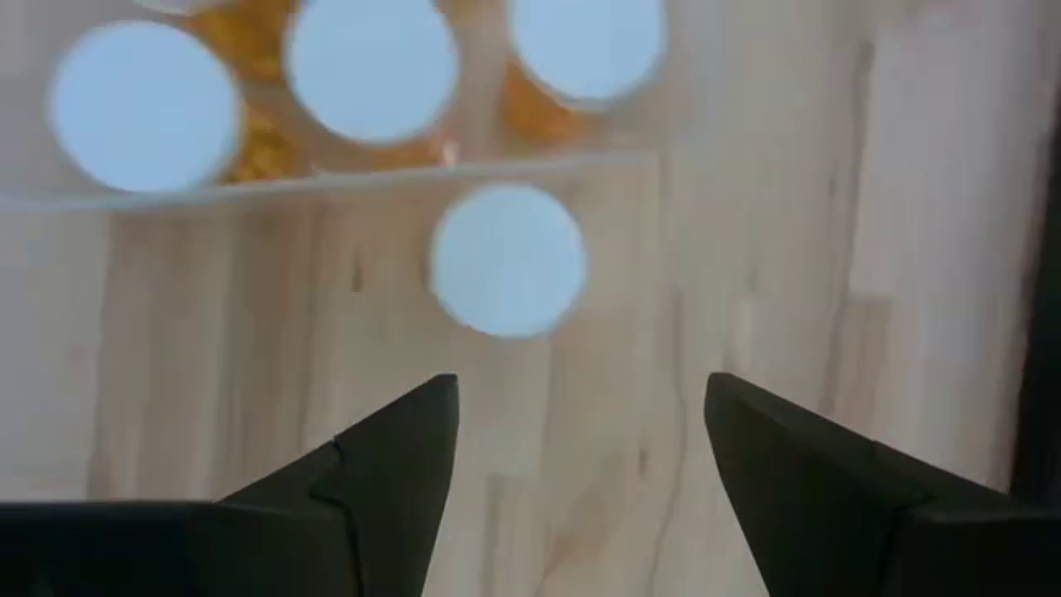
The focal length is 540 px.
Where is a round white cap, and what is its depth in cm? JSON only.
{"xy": [370, 57], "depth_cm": 14.5}
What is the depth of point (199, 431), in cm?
21.0
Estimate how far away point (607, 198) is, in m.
0.226
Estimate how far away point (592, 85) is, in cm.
15.3
